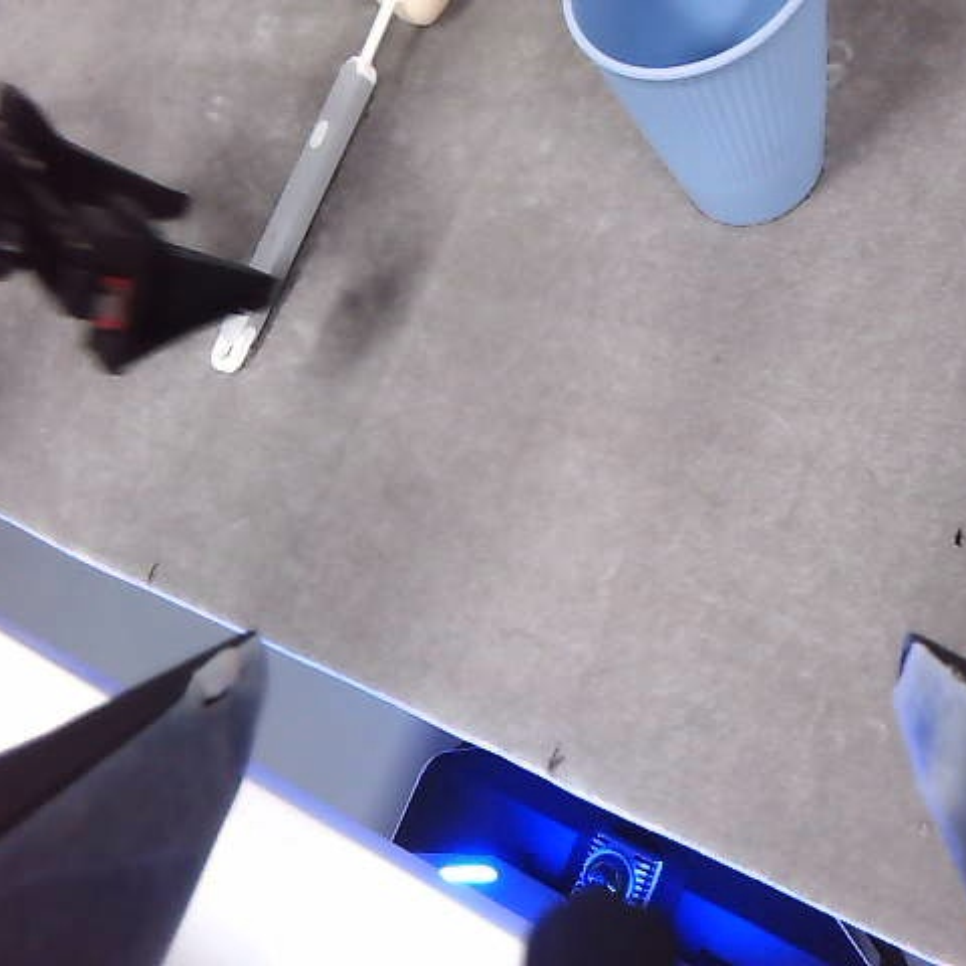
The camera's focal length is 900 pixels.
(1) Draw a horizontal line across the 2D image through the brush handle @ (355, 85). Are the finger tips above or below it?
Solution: below
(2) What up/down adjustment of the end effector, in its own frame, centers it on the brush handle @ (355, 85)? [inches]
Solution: 3.6 in up
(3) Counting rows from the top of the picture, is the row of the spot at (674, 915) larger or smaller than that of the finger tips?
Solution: larger
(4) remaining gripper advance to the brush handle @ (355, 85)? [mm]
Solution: 375 mm
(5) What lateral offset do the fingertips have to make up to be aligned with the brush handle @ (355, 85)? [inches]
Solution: 4.5 in left
